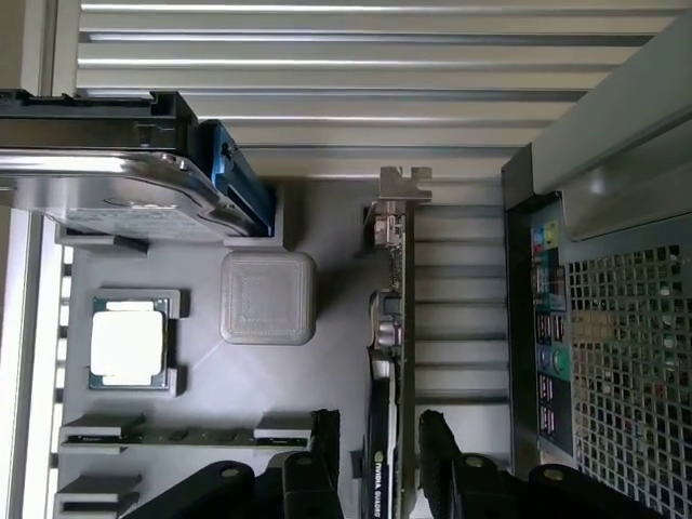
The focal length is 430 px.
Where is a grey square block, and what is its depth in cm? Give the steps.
Location: (267, 297)
Endpoints: (221, 298), (316, 298)
Size in pixels = 316 − 221 = 95 px
Physical size ≈ 2.9 cm
Distance = focal length × physical size ÷ size in pixels = 430 × 2.9 ÷ 95 = 13.1 cm
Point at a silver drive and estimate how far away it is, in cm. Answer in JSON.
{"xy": [108, 189], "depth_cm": 14.5}
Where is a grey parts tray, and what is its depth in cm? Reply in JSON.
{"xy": [216, 389], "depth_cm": 26.3}
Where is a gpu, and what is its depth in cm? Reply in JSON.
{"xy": [387, 324], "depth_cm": 19.7}
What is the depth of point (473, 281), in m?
0.275
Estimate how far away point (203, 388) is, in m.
0.263
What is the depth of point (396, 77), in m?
0.289
